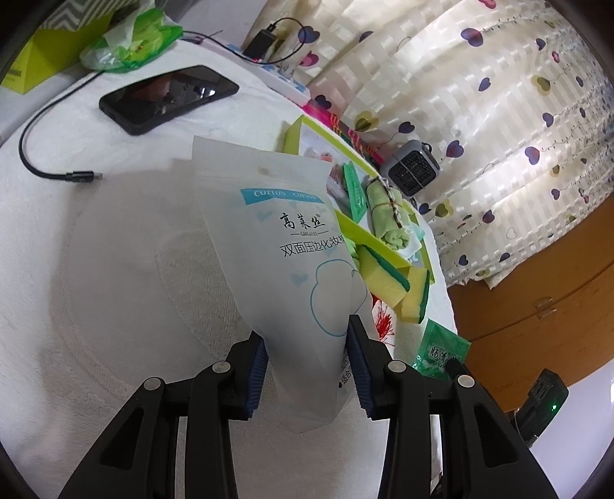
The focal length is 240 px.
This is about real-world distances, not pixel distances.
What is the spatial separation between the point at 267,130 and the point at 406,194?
400 mm

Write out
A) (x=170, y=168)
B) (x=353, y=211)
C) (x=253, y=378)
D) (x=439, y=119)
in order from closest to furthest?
(x=253, y=378), (x=170, y=168), (x=353, y=211), (x=439, y=119)

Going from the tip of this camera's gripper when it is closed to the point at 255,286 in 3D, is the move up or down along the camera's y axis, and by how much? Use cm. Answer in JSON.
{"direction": "up", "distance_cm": 2.4}

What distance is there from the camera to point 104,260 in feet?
0.323

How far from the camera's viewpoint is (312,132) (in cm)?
28.4

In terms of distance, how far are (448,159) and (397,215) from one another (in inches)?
19.23

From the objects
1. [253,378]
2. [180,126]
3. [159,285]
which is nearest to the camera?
[253,378]

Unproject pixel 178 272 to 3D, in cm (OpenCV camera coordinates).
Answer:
(-7.8, 0.8, 13.0)

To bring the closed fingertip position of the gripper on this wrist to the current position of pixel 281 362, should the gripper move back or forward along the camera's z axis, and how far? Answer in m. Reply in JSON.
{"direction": "back", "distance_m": 0.038}

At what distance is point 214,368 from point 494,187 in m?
0.924

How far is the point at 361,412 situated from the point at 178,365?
0.158 m

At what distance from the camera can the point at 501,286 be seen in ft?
2.777

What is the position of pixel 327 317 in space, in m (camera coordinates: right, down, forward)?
(0.009, 0.025, 0.101)

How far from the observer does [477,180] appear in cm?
61.0

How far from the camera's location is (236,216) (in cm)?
10.3

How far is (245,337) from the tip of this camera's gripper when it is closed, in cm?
4.3

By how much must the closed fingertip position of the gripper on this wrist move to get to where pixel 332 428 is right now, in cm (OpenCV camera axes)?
(2.0, 9.7, 1.9)

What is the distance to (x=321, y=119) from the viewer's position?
449mm

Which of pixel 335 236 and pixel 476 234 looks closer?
pixel 335 236

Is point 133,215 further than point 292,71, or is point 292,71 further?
point 292,71

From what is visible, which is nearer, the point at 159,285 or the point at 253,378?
the point at 253,378

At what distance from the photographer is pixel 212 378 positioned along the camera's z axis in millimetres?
68

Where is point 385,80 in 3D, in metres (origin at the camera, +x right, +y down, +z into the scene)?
(0.188, -0.428, 0.419)

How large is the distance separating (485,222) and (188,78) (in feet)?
3.640

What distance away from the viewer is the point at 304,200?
0.432ft

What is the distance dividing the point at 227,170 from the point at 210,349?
0.100 m

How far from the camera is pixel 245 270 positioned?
0.323ft
